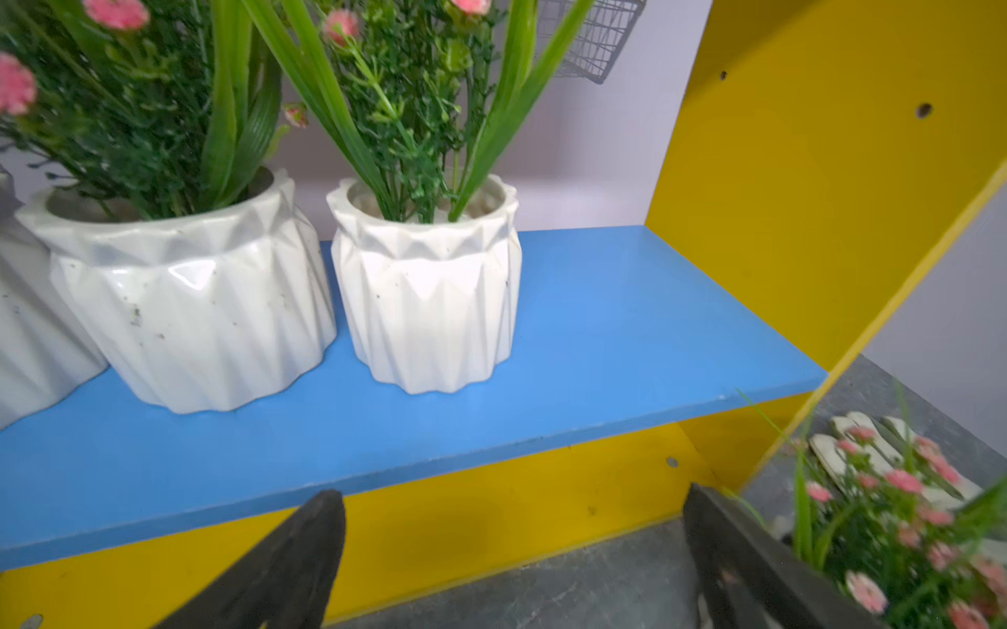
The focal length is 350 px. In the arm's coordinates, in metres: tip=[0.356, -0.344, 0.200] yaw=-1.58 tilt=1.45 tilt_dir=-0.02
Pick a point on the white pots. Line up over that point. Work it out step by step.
White pots: at (430, 304)
Going straight down, the gripper lands at: (495, 583)
Error right in the picture ~ -0.034 m
Error up in the picture ~ 0.073 m
Picture right, in the arm's axes = (cos(yaw), sin(yaw)) = (cos(-1.58), sin(-1.58)) = (-0.009, -1.000)
Picture up, in the arm's axes = (-sin(yaw), cos(yaw)) = (1.000, -0.009)
Move = error right * picture right + error up * picture up = -0.034 * (-0.009, -1.000) + 0.073 * (1.000, -0.009) = (0.073, 0.033) m
Target = tip + move = (0.356, -0.344) + (0.073, 0.033) = (0.429, -0.311) m
Distance to move = sqrt(0.073**2 + 0.033**2) = 0.080 m
Lined up already (within 0.02 m)? 0.080 >= 0.02, so no
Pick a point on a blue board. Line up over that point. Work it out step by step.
Blue board: at (627, 337)
Going straight down, the gripper lands at: (495, 583)
Error right in the picture ~ 0.079 m
Error up in the picture ~ 0.126 m
Picture right, in the arm's axes = (cos(yaw), sin(yaw)) = (cos(-1.58), sin(-1.58)) = (-0.009, -1.000)
Picture up, in the arm's axes = (-sin(yaw), cos(yaw)) = (1.000, -0.009)
Move = error right * picture right + error up * picture up = 0.079 * (-0.009, -1.000) + 0.126 * (1.000, -0.009) = (0.125, -0.080) m
Target = tip + move = (0.356, -0.344) + (0.125, -0.080) = (0.481, -0.424) m
Distance to move = sqrt(0.125**2 + (-0.080)**2) = 0.148 m
Lined up already (within 0.02 m)? 0.148 >= 0.02, so no
